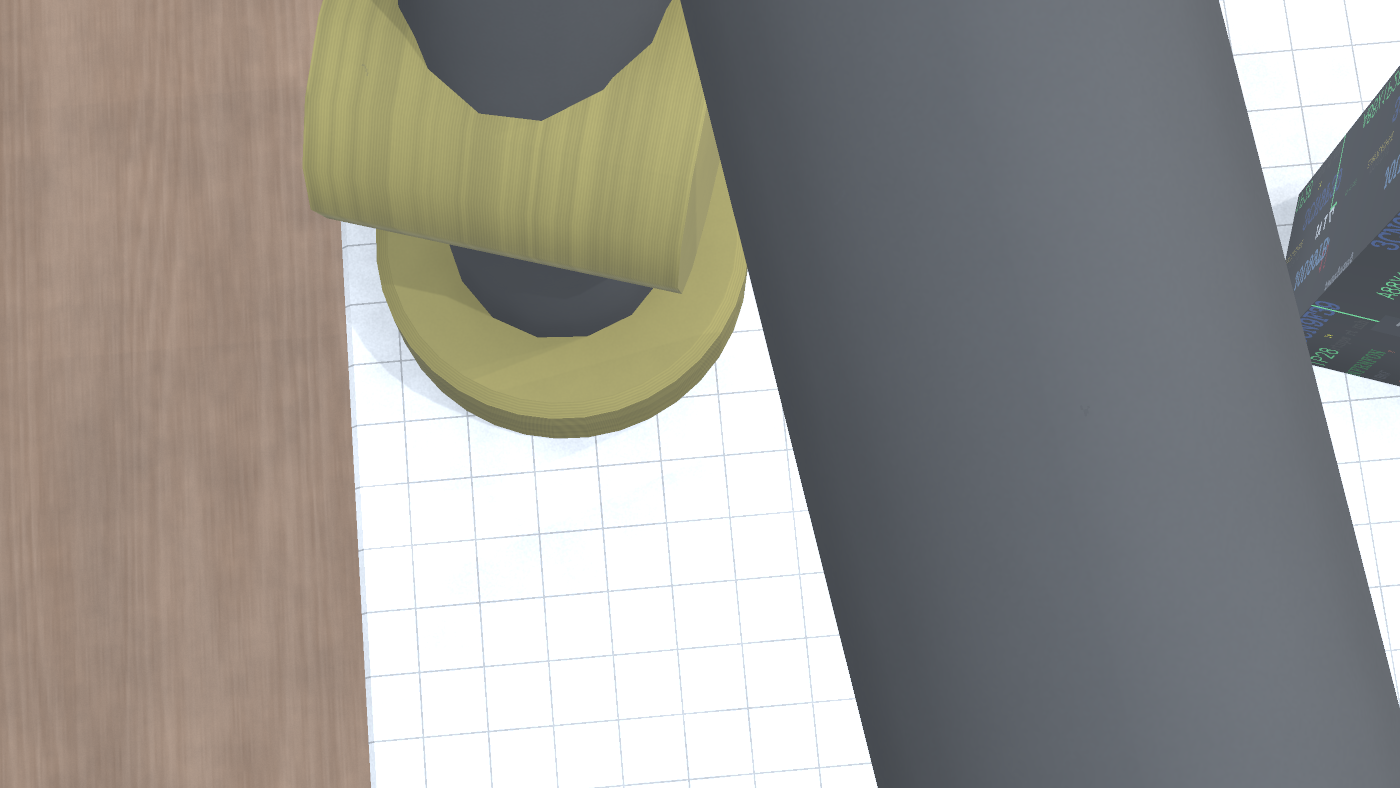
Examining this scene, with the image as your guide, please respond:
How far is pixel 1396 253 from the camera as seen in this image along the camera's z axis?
0.613 m

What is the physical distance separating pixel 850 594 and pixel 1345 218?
1.338 ft

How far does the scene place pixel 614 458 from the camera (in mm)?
714

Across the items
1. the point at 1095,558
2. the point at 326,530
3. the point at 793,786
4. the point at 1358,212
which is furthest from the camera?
the point at 326,530

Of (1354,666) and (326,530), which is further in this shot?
(326,530)

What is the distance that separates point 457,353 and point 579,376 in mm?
38

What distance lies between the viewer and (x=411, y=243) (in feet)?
2.278

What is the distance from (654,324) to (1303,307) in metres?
0.196

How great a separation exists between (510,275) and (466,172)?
86 mm

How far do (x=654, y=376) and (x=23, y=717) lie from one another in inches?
40.60

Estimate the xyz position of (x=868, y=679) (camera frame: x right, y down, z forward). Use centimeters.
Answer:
(2.1, 3.6, 28.7)

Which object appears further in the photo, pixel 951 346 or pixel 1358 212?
pixel 1358 212

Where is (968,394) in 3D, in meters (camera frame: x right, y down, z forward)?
(0.032, 0.000, 0.266)

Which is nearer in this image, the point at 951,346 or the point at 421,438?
the point at 951,346

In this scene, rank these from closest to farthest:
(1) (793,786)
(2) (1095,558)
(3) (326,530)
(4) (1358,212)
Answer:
(2) (1095,558) → (4) (1358,212) → (1) (793,786) → (3) (326,530)

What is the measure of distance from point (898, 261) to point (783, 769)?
1.449ft

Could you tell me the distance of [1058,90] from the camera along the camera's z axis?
0.868ft

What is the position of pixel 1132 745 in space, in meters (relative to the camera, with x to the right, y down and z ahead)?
(0.050, 0.041, 0.262)

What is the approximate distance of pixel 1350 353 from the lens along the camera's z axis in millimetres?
701

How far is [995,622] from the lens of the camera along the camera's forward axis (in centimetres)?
26.7

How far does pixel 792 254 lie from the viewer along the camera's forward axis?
0.916ft

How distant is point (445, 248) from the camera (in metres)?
0.694

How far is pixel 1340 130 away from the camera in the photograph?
74.1 centimetres
